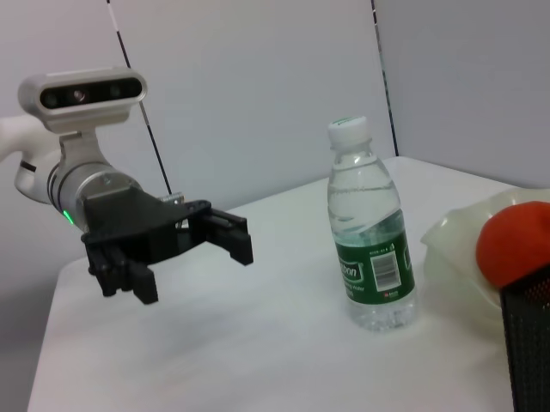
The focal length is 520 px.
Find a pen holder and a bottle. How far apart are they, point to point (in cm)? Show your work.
Pen holder: at (526, 298), depth ≈ 24.9 cm
Bottle: at (365, 215), depth ≈ 40.3 cm
Offset across the image ≈ 6.3 cm
Depth offset = 40.3 - 24.9 = 15.4 cm
Total distance = √(offset across the image² + depth offset²) = √(6.3² + 15.4²) = 16.6 cm
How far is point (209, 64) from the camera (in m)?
0.808
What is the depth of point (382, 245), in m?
0.408
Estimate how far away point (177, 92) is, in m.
0.807
